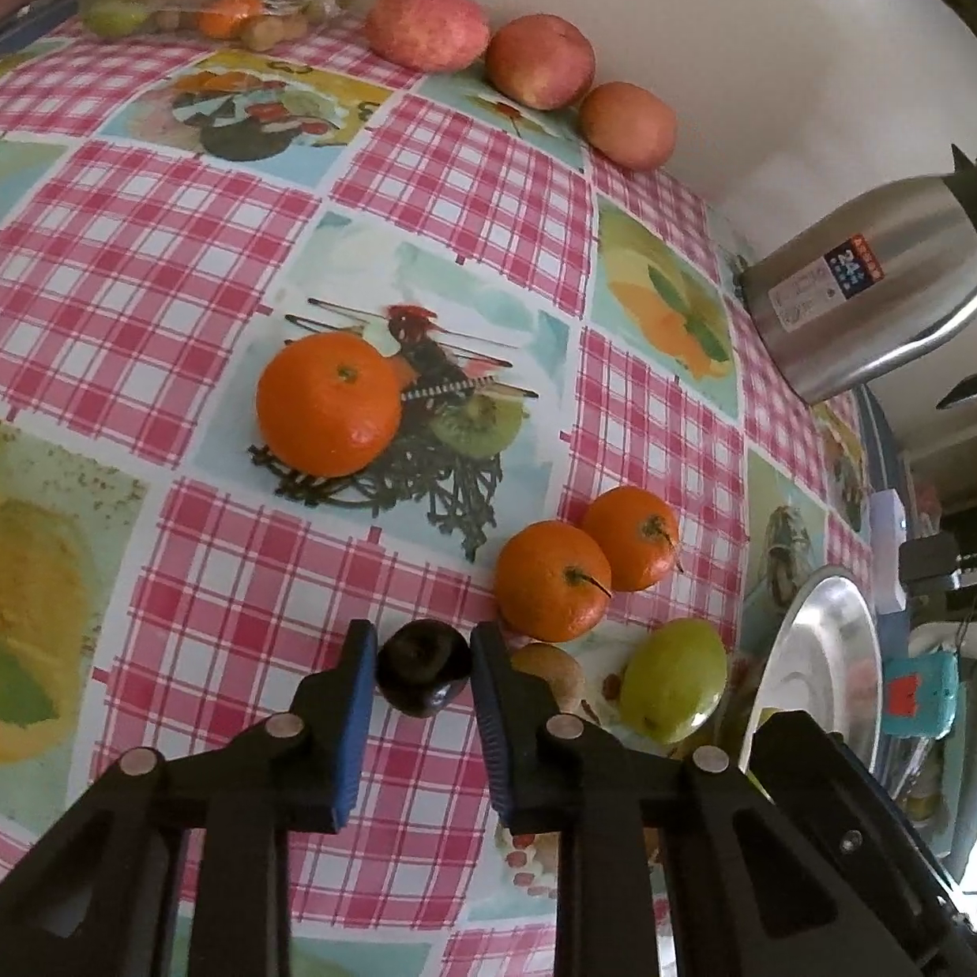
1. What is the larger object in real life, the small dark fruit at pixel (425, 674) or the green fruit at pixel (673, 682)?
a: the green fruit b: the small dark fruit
a
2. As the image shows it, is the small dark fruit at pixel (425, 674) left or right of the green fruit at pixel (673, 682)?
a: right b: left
b
